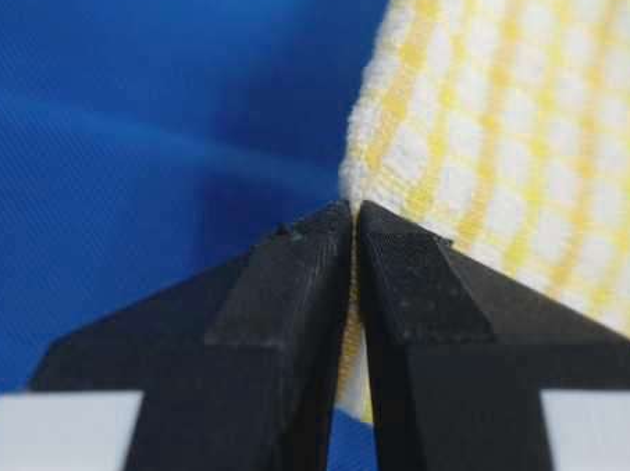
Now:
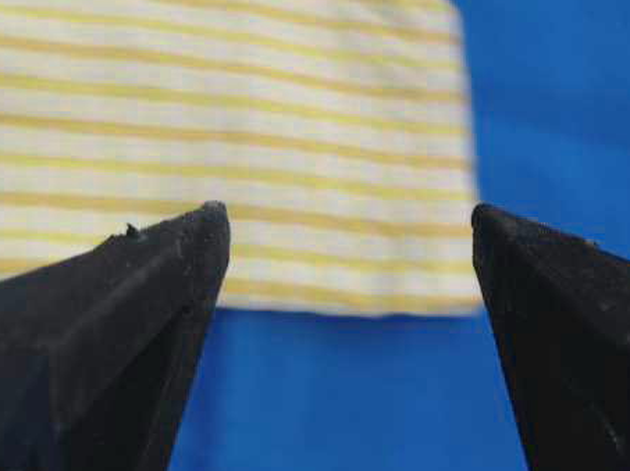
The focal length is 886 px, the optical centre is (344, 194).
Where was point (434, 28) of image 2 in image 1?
out of view
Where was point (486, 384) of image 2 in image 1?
out of view
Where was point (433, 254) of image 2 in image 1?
out of view
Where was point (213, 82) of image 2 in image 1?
out of view
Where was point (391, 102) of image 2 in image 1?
out of view
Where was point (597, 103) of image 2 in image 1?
out of view
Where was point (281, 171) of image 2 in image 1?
out of view
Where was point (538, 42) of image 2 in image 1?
out of view
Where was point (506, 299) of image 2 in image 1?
on the gripper
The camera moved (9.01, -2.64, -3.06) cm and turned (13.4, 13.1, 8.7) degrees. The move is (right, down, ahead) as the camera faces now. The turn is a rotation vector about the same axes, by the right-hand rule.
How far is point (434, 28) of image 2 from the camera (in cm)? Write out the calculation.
Match in image 1: out of view, so can't triangulate
Depth by eye ≈ 34.9 cm
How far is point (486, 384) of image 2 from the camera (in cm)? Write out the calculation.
Match in image 1: out of view, so can't triangulate
Depth by eye ≈ 30.5 cm
